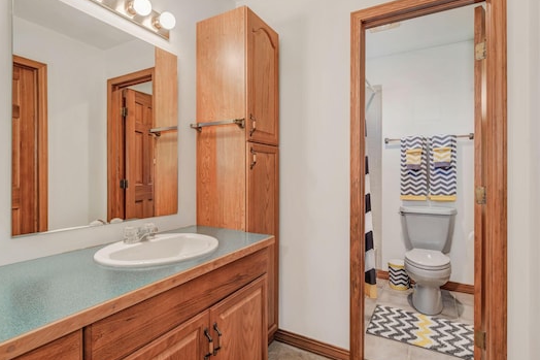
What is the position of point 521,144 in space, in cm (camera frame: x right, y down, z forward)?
(124, -17, 140)

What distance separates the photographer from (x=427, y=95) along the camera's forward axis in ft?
9.51

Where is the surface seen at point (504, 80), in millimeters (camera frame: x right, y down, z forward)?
(1160, -490, 1405)

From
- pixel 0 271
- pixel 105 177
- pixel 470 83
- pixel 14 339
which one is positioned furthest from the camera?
pixel 470 83

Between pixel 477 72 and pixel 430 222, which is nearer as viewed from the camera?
pixel 477 72

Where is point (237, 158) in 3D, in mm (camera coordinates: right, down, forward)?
(-196, -130, 1687)

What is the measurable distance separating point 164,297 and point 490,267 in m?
1.57

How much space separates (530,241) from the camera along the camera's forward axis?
4.53 ft

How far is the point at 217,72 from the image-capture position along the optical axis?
5.70ft

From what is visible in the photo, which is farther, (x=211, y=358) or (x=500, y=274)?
(x=500, y=274)

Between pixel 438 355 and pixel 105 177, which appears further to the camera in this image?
pixel 438 355

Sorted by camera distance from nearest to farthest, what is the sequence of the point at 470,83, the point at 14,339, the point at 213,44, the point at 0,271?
the point at 14,339 → the point at 0,271 → the point at 213,44 → the point at 470,83

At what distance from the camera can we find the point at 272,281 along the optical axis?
195cm

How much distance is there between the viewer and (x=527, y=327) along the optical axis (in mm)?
1394

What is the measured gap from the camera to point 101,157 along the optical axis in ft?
4.39

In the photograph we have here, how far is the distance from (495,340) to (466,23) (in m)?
2.42

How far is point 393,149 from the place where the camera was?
309cm

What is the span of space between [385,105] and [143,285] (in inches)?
119

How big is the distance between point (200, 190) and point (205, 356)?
3.24 ft

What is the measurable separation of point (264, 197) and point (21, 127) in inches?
48.4

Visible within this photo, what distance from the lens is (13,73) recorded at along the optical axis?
1049mm

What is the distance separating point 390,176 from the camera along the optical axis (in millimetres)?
3095

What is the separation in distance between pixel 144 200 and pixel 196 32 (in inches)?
44.4
